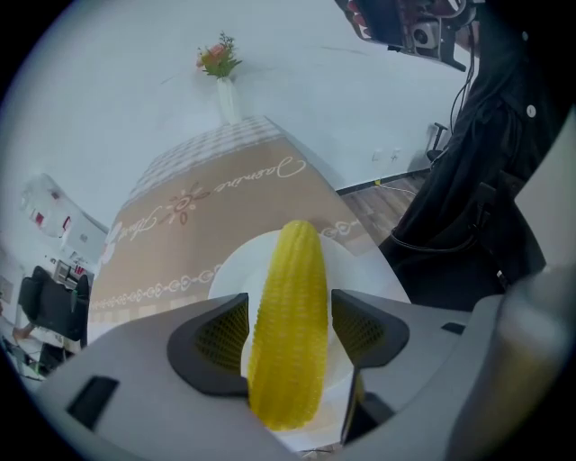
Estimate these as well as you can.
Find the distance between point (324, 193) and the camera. 7.5 inches.
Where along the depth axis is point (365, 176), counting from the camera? 41.5 inches.
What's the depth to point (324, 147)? 30.0 inches.
